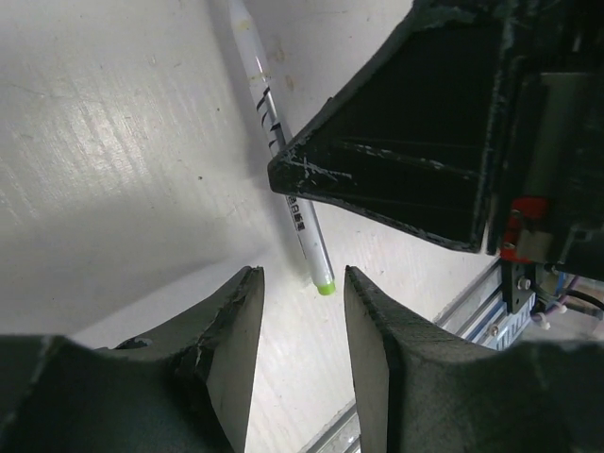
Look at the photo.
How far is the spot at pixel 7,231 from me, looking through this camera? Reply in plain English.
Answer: The distance from the camera to the spot at pixel 7,231 comes out to 11.0 centimetres.
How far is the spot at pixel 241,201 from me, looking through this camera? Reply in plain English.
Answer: The distance from the camera to the spot at pixel 241,201 comes out to 15.7 centimetres.
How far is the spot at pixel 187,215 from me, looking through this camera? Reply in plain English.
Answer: The distance from the camera to the spot at pixel 187,215 comes out to 14.3 centimetres.
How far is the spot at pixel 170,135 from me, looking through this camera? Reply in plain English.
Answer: The distance from the camera to the spot at pixel 170,135 comes out to 13.4 centimetres.
